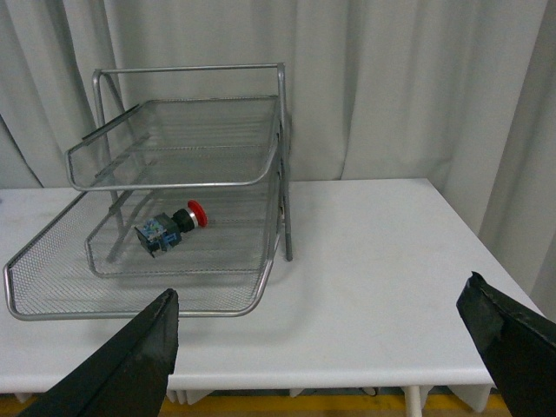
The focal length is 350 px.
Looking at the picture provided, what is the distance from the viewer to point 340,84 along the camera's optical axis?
0.65m

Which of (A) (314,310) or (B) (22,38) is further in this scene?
(B) (22,38)

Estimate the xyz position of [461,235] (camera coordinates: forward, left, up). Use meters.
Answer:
(0.575, -0.306, -0.039)

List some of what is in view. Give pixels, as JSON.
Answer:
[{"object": "rack", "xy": [139, 307]}]

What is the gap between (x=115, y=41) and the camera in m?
0.58

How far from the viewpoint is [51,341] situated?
405 mm

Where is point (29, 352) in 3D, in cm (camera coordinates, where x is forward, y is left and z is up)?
(39.5, 28.7, -16.1)

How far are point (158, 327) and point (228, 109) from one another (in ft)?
2.01

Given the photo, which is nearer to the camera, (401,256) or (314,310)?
(314,310)

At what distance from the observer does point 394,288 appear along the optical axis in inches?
18.59

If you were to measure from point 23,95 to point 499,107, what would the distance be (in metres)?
0.88

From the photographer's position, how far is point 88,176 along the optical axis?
0.45 m

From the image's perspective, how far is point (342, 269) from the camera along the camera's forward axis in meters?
0.51

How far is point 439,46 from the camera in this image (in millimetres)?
600

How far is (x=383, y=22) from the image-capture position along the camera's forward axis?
1.907ft

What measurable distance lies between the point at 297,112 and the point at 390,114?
18.0 cm

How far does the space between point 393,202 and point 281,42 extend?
0.36 m
